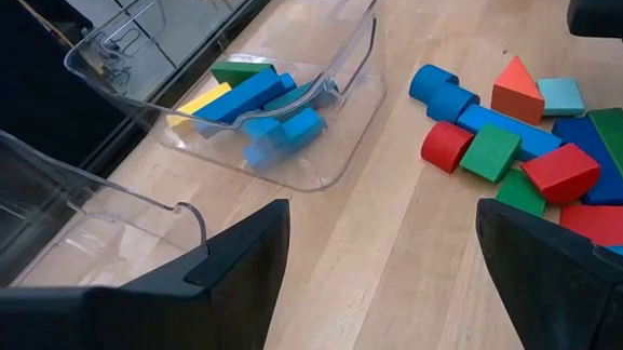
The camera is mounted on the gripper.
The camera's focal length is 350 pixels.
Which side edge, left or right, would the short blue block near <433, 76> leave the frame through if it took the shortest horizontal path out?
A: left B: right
B: right
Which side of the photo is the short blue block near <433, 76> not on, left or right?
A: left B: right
A: left
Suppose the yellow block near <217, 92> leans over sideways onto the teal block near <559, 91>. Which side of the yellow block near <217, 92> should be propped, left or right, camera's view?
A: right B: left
A: right
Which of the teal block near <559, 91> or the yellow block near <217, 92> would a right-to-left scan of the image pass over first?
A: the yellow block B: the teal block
B: the teal block
